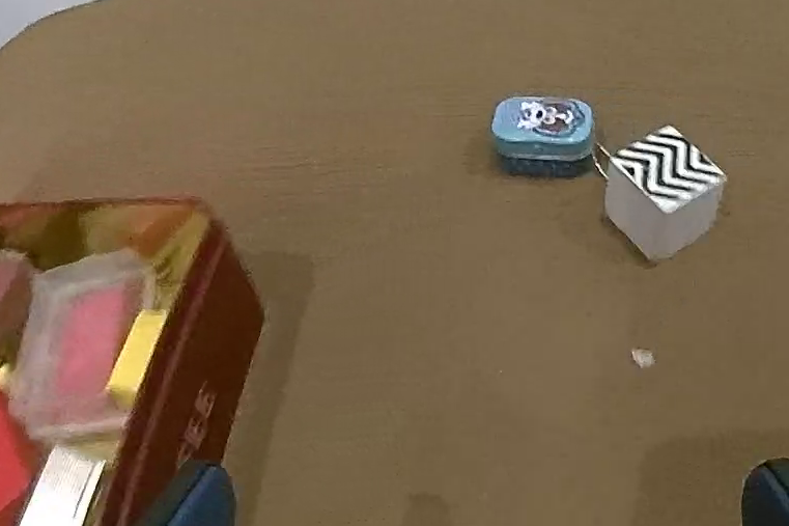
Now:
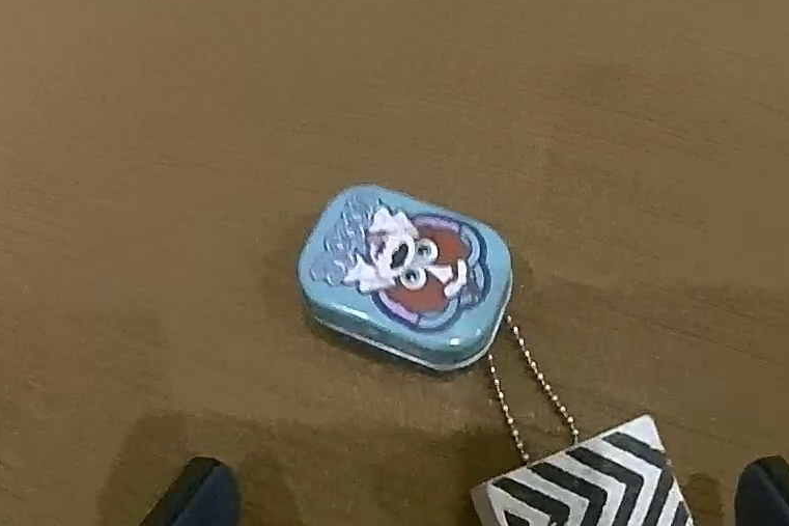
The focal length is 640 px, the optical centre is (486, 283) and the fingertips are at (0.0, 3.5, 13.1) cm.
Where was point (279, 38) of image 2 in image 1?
[421, 65]
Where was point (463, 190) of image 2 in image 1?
[556, 94]
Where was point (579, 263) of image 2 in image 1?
[623, 104]
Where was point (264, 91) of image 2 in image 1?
[426, 88]
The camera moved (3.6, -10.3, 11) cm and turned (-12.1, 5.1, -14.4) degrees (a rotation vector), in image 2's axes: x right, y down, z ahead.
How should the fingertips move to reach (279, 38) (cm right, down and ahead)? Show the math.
Match in image 1: (421, 65)
Lens distortion: too large to triangulate
Depth by eye ≈ 15.9 cm
Right of the camera ≈ -5.7 cm
Down from the camera ≈ -6.7 cm
From the fingertips = (right, down, depth) − fingertips = (-5.7, -6.7, 15.9) − (0.0, 3.5, 13.1) = (-5.7, -10.2, 2.8) cm
Is that point where the fingertips would close? no
